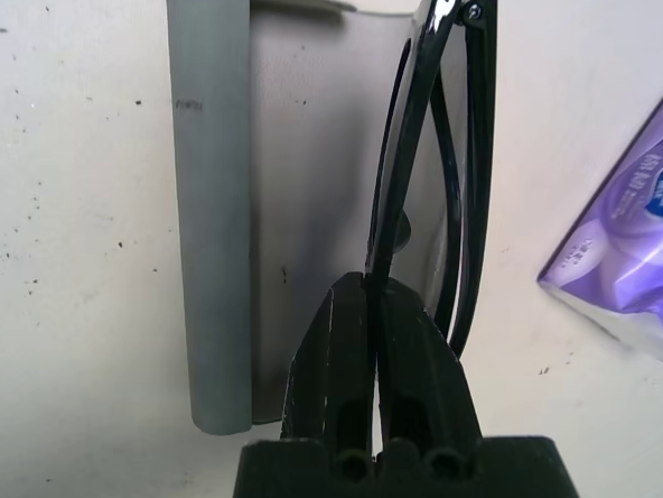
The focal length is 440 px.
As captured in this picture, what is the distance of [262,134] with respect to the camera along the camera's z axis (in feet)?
0.51

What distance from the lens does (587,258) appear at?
21.5cm

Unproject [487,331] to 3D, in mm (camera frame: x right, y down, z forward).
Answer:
(83, 43, 236)

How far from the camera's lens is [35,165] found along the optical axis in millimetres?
133

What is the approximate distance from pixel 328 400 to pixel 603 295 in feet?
0.57

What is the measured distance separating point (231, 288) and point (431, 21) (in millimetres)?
98

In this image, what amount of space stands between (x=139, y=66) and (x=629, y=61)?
216mm

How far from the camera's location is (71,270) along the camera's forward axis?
5.77 inches

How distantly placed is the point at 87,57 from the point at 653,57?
0.805ft

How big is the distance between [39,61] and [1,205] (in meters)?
0.04

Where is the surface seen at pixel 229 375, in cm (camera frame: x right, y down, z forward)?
(-3.6, 4.4, 15.4)

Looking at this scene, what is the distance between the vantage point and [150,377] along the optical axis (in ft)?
0.56

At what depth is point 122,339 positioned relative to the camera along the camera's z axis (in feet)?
0.53

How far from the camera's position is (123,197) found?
0.15 m

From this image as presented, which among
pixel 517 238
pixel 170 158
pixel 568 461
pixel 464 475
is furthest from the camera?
pixel 568 461

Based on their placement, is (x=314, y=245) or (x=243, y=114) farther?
(x=314, y=245)

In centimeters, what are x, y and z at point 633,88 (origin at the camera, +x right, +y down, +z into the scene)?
(14.6, -7.8, 21.8)

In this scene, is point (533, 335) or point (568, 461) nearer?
point (533, 335)

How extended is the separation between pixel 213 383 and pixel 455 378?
101 millimetres

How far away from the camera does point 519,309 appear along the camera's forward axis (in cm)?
24.0

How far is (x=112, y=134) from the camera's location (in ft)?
0.45

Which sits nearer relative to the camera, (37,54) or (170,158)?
(37,54)

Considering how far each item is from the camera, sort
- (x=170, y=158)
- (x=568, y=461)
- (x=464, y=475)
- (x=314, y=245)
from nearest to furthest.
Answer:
(x=464, y=475) < (x=170, y=158) < (x=314, y=245) < (x=568, y=461)
